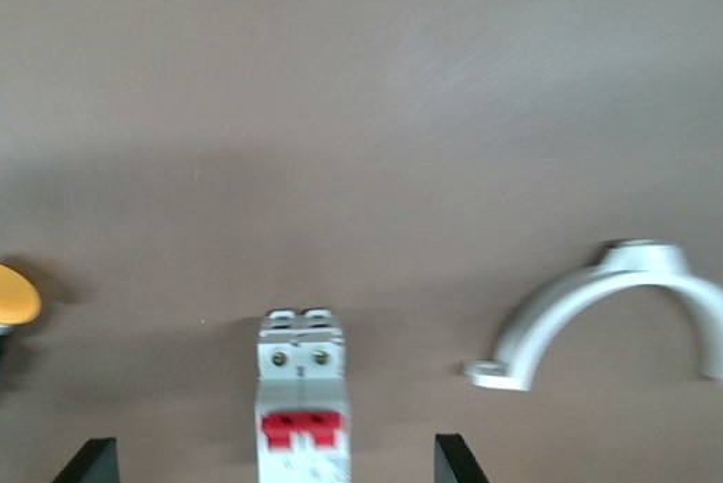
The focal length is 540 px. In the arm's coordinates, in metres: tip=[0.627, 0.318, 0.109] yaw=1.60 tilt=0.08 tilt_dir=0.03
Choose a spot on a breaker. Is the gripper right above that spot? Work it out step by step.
Breaker: pixel (303, 408)
Where the gripper would land: (284, 366)
Error right in the image ~ 0.008 m
Error up in the image ~ -0.010 m
Image right, in the arm's axes = (cos(yaw), sin(yaw)) = (cos(1.60), sin(1.60)) = (-0.029, 1.000)
Image up, in the arm's axes = (-sin(yaw), cos(yaw)) = (-1.000, -0.029)
Move = error right * image right + error up * image up = 0.008 * (-0.029, 1.000) + (-0.010) * (-1.000, -0.029) = (0.010, 0.008) m
New position = tip + move = (0.627, 0.318) + (0.010, 0.008) = (0.637, 0.326) m
Distance to move = sqrt(0.010**2 + 0.008**2) = 0.013 m
Lined up (within 0.02 m)? 0.013 < 0.02, so yes
